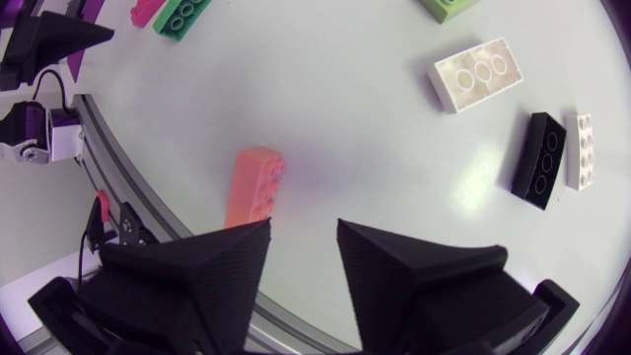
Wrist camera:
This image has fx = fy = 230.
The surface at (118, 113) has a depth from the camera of 21.5 cm.
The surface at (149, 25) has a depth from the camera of 18.2 cm.
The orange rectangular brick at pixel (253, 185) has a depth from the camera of 13.4 cm.
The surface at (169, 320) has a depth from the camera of 3.8 cm.
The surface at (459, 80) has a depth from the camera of 10.0 cm.
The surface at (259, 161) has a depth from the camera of 13.0 cm.
